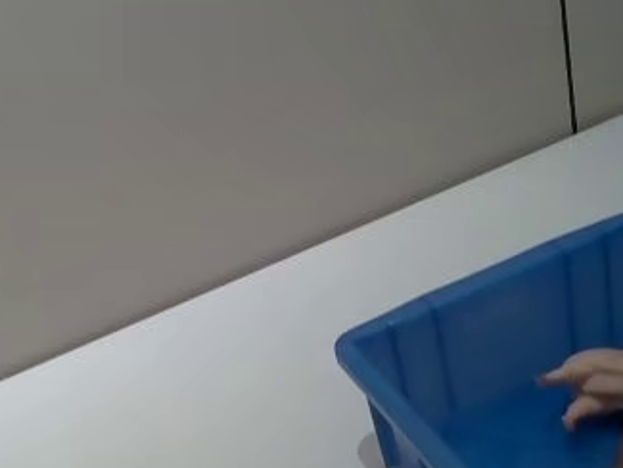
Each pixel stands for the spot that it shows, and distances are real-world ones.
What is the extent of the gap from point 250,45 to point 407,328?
0.932 feet

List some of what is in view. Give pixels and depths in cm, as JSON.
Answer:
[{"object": "blue box", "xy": [478, 317], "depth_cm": 36.3}]

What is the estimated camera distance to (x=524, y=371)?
1.257 ft

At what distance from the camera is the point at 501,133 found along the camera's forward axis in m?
0.66

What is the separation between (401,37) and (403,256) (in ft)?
0.56

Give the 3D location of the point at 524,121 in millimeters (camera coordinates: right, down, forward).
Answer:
(178, -93, 669)

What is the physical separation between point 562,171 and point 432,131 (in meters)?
0.11

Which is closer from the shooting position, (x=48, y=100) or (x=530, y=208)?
(x=48, y=100)

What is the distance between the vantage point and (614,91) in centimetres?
69.5

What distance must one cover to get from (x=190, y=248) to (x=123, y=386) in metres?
0.13

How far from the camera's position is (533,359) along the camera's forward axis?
0.38 meters

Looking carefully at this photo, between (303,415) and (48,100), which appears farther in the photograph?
(48,100)

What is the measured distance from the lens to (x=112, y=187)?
536mm

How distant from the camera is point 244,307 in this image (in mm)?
540

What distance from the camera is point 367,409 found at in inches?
16.22

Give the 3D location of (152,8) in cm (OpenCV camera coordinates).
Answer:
(-10.9, -15.3, 51.6)

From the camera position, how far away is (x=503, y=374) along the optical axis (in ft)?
1.24
